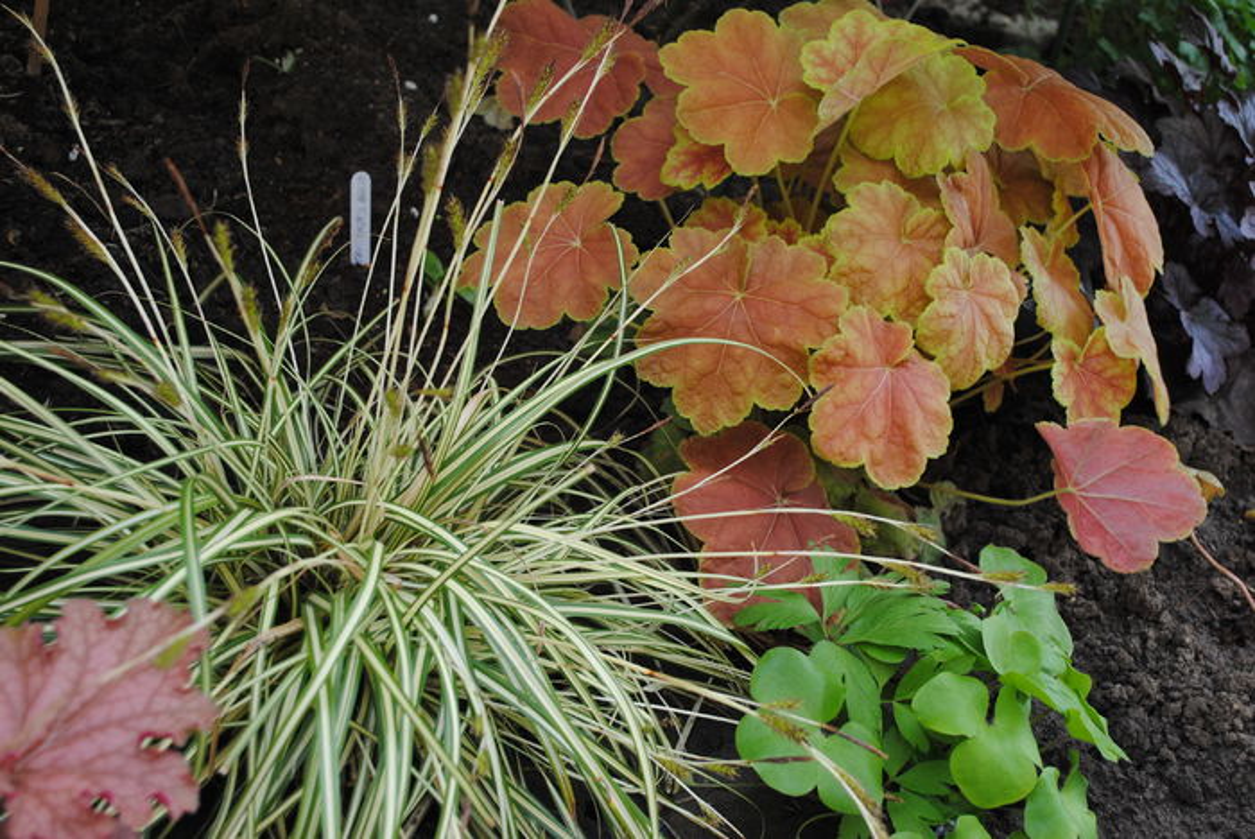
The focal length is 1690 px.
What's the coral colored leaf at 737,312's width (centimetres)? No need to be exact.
Just about 12 centimetres.

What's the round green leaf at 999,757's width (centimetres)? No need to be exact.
Just about 4 centimetres.

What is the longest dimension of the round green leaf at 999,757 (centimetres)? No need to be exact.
Somewhere around 6 centimetres.

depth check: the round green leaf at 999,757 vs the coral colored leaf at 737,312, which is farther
It's the coral colored leaf.

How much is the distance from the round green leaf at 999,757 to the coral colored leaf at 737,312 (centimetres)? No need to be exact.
It comes to 31 centimetres.

